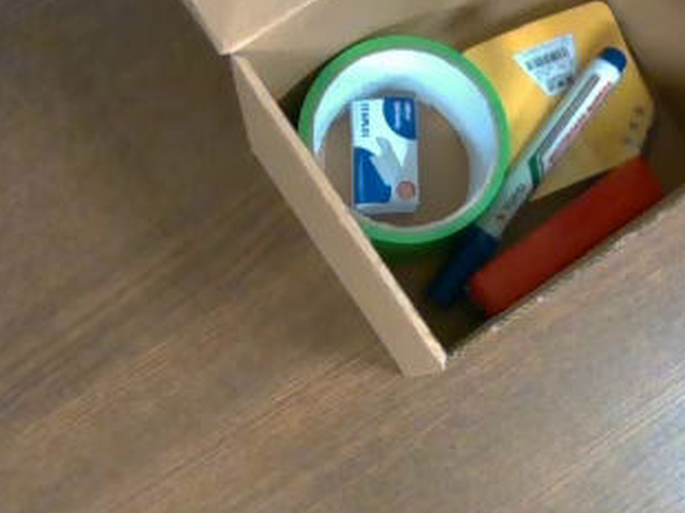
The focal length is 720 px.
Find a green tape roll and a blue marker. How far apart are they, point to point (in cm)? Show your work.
Green tape roll: at (403, 63), depth ≈ 31.4 cm
Blue marker: at (586, 96), depth ≈ 33.5 cm
Offset in the image plane ≈ 8.8 cm
Depth offset = 33.5 - 31.4 = 2.1 cm
Total distance = √(offset in the image plane² + depth offset²) = √(8.8² + 2.1²) = 9.0 cm
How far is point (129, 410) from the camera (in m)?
0.336
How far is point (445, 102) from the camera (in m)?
0.340
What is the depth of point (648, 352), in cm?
34.6
